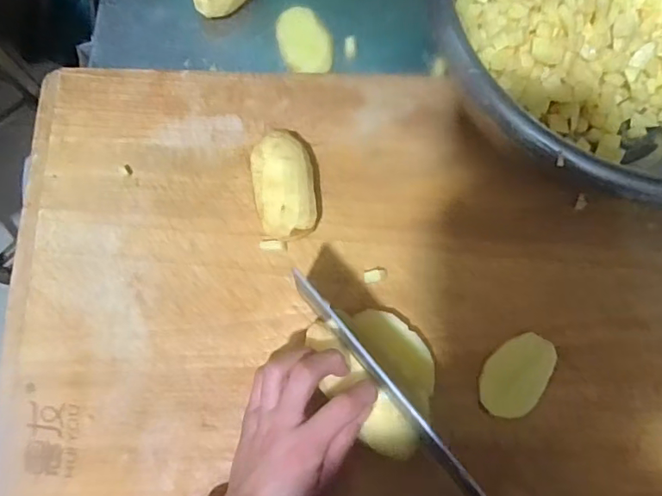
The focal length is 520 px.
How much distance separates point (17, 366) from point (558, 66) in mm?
503

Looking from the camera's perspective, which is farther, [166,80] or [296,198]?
[166,80]

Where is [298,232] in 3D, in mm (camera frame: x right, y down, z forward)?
(-27, -12, 427)

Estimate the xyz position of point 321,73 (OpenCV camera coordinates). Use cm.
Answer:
(-0.9, -16.7, 50.1)

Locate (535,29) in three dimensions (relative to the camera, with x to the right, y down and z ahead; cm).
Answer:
(16.8, -18.0, 43.6)

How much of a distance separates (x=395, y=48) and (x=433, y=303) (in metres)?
0.260

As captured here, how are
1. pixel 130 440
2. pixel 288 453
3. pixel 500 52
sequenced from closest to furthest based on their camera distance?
pixel 288 453 < pixel 130 440 < pixel 500 52

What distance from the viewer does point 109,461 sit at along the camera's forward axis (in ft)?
1.284

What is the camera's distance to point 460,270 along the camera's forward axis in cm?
43.8

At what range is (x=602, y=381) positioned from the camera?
1.389 feet

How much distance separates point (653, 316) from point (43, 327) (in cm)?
49.1

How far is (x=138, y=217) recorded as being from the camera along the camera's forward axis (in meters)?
0.439

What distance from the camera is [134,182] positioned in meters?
0.446

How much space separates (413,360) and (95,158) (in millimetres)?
316

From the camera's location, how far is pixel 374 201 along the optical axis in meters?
0.458

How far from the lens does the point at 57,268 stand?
423 mm

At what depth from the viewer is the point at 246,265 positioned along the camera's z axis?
43.7 cm

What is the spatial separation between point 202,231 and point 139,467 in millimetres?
189

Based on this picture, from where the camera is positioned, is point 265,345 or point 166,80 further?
point 166,80

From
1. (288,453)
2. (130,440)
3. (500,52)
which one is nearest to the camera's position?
(288,453)

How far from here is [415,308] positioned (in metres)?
0.433

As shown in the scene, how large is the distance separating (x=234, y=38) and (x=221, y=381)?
1.076 ft
